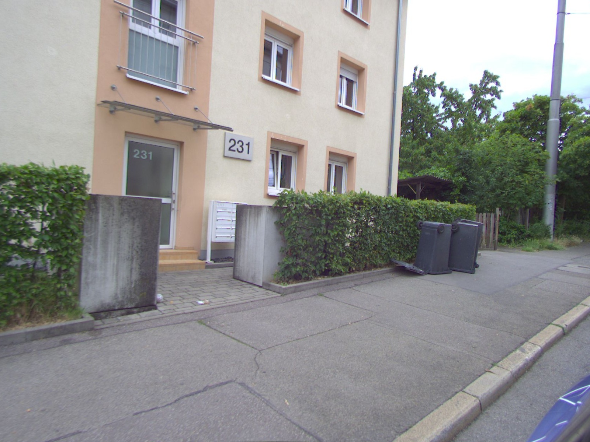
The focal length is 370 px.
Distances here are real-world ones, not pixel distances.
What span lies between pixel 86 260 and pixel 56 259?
0.98ft

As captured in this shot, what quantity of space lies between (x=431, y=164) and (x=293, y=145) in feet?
40.3

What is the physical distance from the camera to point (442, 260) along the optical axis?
7.62 m

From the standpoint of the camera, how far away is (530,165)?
1463 cm

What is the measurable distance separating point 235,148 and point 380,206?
10.8 ft

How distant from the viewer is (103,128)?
20.2 feet

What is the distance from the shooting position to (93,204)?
3.78m

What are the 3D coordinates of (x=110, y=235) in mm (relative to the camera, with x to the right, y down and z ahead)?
(-2031, 157, 3934)

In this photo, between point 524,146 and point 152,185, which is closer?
point 152,185

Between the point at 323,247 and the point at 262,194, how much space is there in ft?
9.07

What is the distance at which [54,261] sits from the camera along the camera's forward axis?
348cm

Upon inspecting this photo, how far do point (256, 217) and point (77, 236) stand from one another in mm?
2824

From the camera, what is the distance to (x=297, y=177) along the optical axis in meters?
9.70

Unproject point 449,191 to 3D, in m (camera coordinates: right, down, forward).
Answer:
(6.53, -1.22, 15.90)

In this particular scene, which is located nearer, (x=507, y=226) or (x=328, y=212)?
(x=328, y=212)

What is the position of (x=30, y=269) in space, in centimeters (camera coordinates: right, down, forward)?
(-255, 45, 340)

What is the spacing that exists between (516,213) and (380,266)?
1051 centimetres

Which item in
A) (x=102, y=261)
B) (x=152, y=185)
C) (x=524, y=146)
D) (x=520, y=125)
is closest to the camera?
(x=102, y=261)

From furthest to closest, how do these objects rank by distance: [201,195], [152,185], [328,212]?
[201,195] > [152,185] > [328,212]

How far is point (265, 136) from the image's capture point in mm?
8614

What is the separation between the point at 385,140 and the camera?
11972 millimetres

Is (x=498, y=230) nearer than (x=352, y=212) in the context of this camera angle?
No

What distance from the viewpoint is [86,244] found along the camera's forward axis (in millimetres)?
3776
